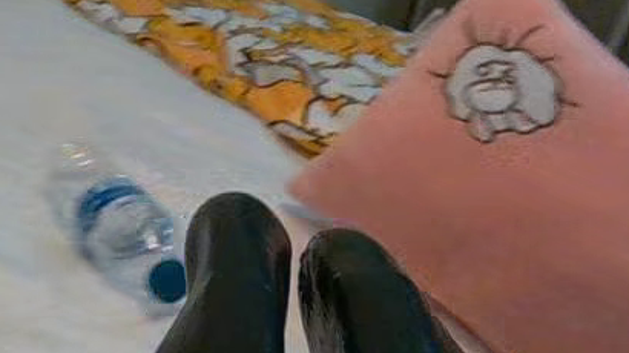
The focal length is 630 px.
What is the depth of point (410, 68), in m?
0.525
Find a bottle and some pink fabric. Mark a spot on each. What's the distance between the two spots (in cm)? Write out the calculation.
Bottle: at (120, 227), depth ≈ 45.0 cm
Pink fabric: at (546, 194), depth ≈ 45.0 cm
Gap in the image plane ≈ 30.8 cm
Depth gap = 45.0 - 45.0 = 0.0 cm
Distance = √(gap in the image plane² + depth gap²) = √(30.8² + 0.0²) = 30.8 cm
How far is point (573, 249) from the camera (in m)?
0.446
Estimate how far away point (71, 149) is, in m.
0.626
